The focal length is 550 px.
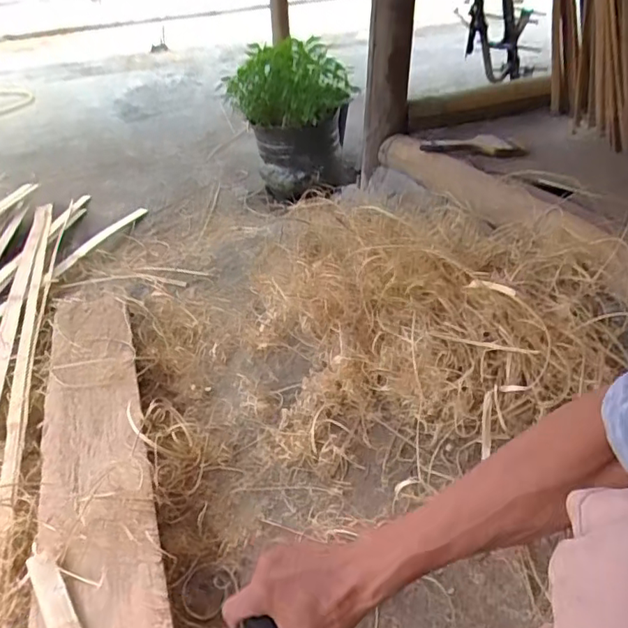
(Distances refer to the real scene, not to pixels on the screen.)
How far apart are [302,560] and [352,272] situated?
1.808 ft

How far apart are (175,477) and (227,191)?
1037mm

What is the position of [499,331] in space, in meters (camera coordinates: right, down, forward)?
(0.257, 0.025, 0.766)

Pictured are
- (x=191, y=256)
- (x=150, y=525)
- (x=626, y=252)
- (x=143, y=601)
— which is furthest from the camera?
(x=191, y=256)

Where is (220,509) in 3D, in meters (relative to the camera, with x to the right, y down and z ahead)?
(-0.117, 0.246, 0.694)

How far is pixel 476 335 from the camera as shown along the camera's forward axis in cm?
78.9

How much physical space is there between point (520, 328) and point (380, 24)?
2.150 ft

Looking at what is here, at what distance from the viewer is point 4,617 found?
52.4 cm

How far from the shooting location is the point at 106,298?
3.312 feet

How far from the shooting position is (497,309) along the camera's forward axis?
0.759 meters

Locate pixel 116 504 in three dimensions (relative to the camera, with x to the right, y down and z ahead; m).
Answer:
(-0.215, 0.207, 0.604)

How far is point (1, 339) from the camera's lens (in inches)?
35.27

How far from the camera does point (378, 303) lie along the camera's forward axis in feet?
2.901

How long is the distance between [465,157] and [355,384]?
0.577 metres

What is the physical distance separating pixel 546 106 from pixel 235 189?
860mm

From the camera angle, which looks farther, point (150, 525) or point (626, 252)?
point (626, 252)

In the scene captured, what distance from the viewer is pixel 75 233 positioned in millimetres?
1365

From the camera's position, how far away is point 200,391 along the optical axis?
855mm

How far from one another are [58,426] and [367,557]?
45.9 cm

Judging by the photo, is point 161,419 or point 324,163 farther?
point 324,163

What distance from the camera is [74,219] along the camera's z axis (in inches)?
53.15

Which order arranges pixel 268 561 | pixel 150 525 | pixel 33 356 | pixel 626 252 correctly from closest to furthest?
pixel 268 561, pixel 150 525, pixel 626 252, pixel 33 356

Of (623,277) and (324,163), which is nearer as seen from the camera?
(623,277)
